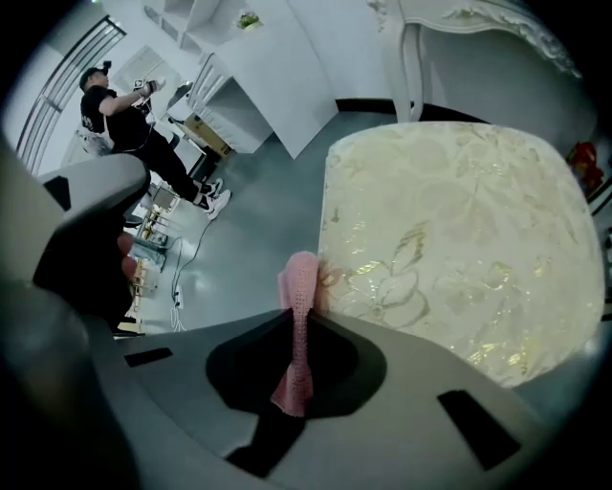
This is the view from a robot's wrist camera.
Find the distance between the point at column 287, row 191 and the camera. Give it in cm. Roughly is fine. Tell me briefly.
Close to 81 cm.
Which of the point at column 386, row 204 and the point at column 296, row 172 is the camera farther from? Answer in a sentence.
That's the point at column 296, row 172.
Give me the range from the camera to the point at column 172, row 251. Give it in cm. Roughly is fine. Tell me briefly.
Depth: 144 cm.
Depth reading at the point at column 186, row 157, in cm? Roughly is fine. Tell me briefly.
Maybe 140 cm.
Let me know the depth of the point at column 295, row 145. Give it in cm. Roughly is fine. Tell me briefly.
84 cm from the camera.
please estimate depth for the point at column 293, row 236
Give it in cm. Roughly is fine. Tell me briefly.
About 68 cm from the camera.
